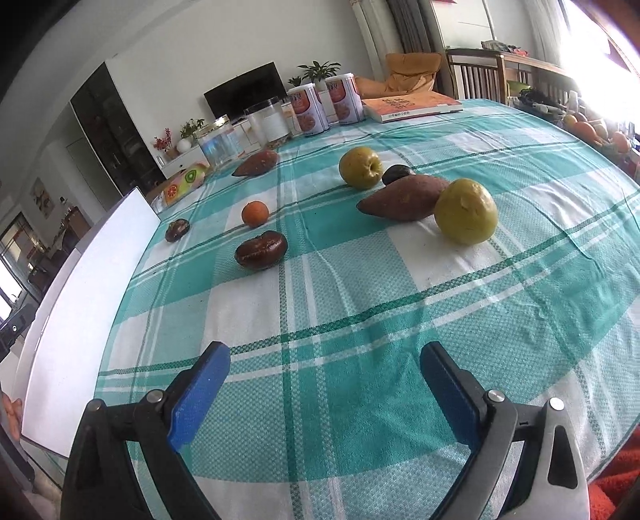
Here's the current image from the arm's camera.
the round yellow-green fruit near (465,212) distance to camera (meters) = 0.146
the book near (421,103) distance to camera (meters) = 0.414
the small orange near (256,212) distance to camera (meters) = 0.269
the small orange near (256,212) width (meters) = 0.033
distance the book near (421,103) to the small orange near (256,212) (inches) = 17.5
